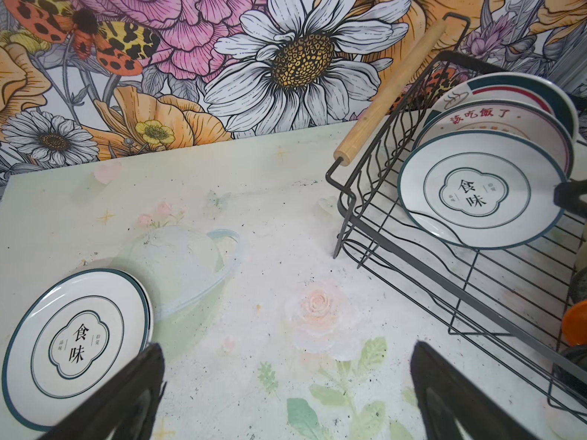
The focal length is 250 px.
how do i move the hand so it points straight at the white green-rimmed plate located at 522,87, left/right and up/down
Answer in millimeters.
=> right by 303 / up by 80
Left or right of the claw is the dish rack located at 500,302?
=> right
Robot self-check: advance 180 mm in gripper direction; still short of the white green-rimmed plate located at 522,87? Return a boolean.
=> true
